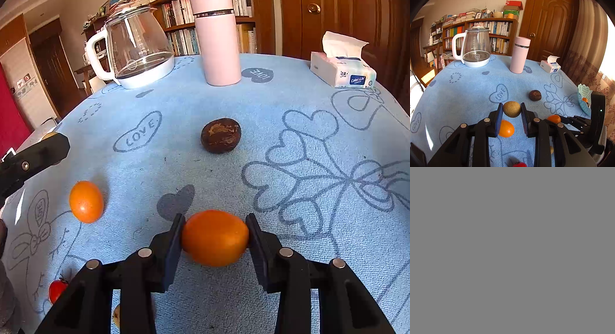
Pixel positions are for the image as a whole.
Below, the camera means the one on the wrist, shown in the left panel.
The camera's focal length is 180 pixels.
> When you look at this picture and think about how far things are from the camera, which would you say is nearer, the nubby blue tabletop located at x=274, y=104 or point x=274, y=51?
the nubby blue tabletop located at x=274, y=104
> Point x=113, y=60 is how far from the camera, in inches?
approximately 12.7 inches
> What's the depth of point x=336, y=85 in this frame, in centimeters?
approximately 23.5 centimeters
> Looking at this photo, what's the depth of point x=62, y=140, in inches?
approximately 3.9 inches
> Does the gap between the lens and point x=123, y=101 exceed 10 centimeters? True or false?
true
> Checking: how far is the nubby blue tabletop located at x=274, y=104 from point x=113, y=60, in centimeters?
approximately 35.8 centimeters
